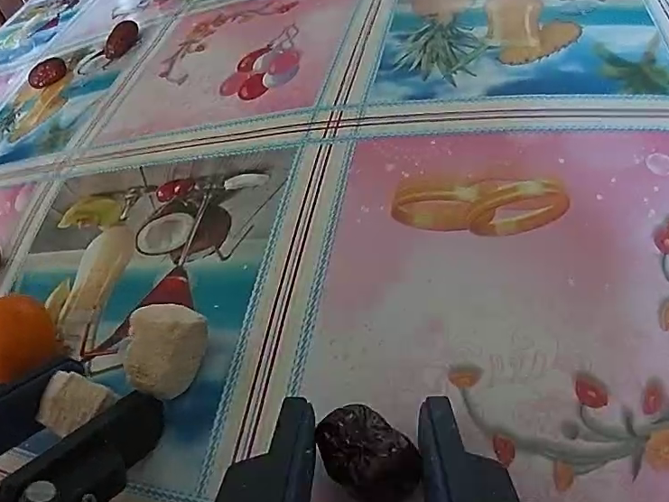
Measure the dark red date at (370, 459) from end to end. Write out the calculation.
Actual span ≈ 2.6 cm
Opposite edges: (322, 418), (411, 494)
Apparent span = sqrt((411 - 322)^2 + (494 - 418)^2) = 117 px
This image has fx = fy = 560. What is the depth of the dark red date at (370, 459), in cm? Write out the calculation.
Distance from the camera = focal length * actual span / apparent span = 560 * 2.6 / 117 = 12.4 cm
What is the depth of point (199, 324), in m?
0.15
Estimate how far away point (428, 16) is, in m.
0.24
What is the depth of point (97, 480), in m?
0.11
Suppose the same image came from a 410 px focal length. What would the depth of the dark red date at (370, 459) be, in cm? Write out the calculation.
Distance from the camera = focal length * actual span / apparent span = 410 * 2.6 / 117 = 9.1 cm
